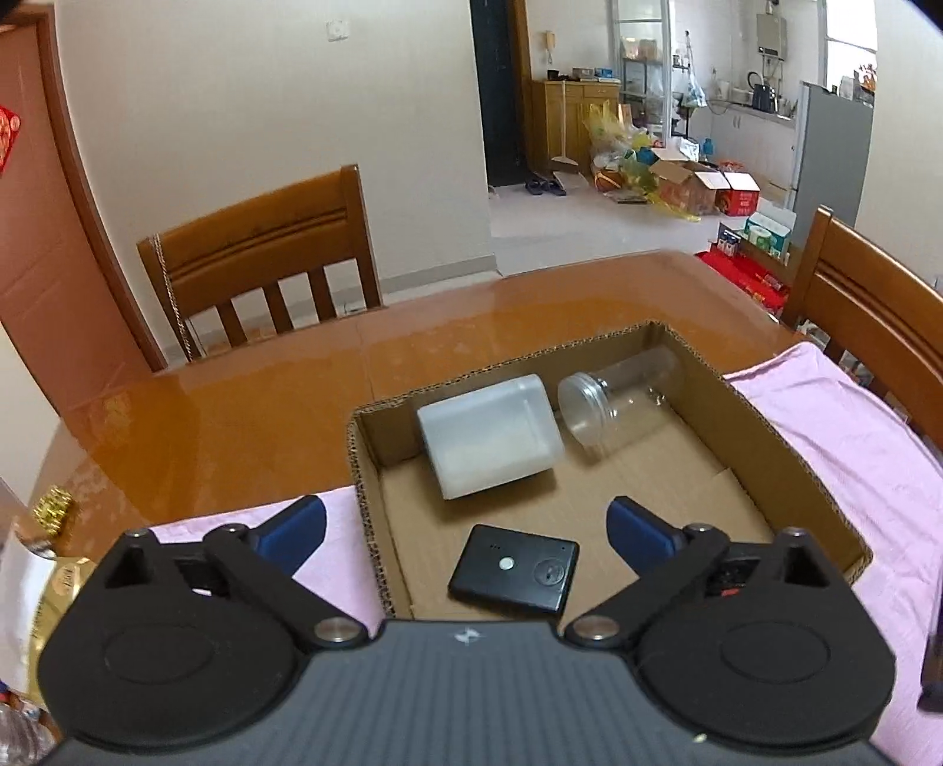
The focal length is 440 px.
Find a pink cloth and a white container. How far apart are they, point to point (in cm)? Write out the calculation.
Pink cloth: pixel (813, 402), depth ≈ 33.0 cm
White container: pixel (495, 435), depth ≈ 27.4 cm
Offset across the image ≈ 32.1 cm
Depth offset = 33.0 - 27.4 = 5.6 cm
Distance = √(offset across the image² + depth offset²) = √(32.1² + 5.6²) = 32.6 cm
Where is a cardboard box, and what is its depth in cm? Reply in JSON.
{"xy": [689, 187], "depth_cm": 247.8}
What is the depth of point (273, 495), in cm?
32.4
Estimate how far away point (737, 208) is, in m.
2.62
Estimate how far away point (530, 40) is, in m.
2.78
